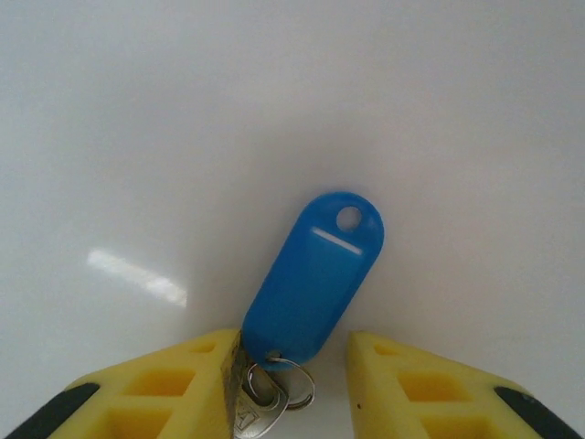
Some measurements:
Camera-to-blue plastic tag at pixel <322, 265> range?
8.2 cm
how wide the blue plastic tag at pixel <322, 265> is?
2.0 cm
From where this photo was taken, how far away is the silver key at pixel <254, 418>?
9.2 cm
